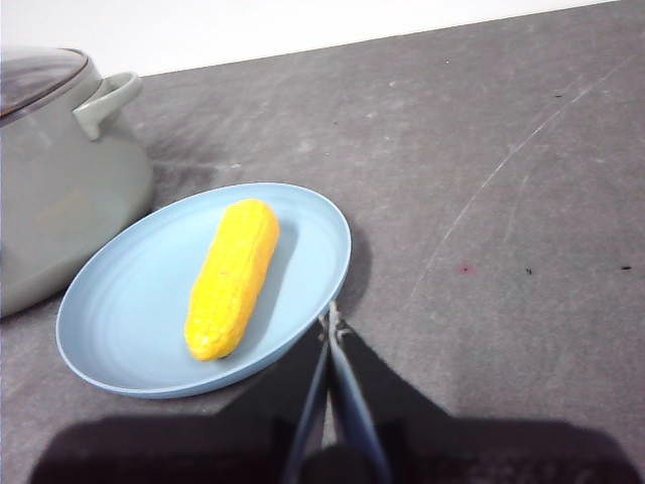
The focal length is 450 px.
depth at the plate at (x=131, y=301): 12.5 inches
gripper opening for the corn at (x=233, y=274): 1.6 inches
